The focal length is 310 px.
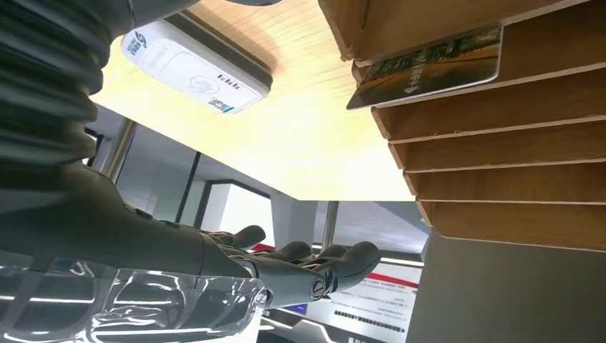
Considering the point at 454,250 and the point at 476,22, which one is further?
the point at 454,250

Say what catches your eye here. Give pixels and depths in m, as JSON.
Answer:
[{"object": "card reader", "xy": [193, 67], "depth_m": 0.276}, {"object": "rack", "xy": [500, 143], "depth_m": 0.163}]

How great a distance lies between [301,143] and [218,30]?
220 millimetres

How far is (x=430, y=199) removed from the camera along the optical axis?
200 mm

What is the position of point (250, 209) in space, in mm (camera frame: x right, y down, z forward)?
(-589, 380, 3491)

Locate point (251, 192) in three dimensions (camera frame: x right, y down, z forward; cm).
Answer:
(-58.7, 19.6, 353.0)

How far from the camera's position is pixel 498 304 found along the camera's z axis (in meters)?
0.26

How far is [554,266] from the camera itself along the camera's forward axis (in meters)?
0.26

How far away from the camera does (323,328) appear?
666.1 cm

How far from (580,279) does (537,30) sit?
222 mm

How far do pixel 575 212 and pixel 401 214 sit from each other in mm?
3645

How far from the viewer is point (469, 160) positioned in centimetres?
16.9

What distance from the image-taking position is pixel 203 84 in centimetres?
29.9

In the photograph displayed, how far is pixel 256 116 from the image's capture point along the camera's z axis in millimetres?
401

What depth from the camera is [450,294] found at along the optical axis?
0.922 feet

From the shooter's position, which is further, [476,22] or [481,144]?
[481,144]

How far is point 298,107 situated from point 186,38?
149 millimetres

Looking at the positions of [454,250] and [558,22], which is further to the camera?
[454,250]
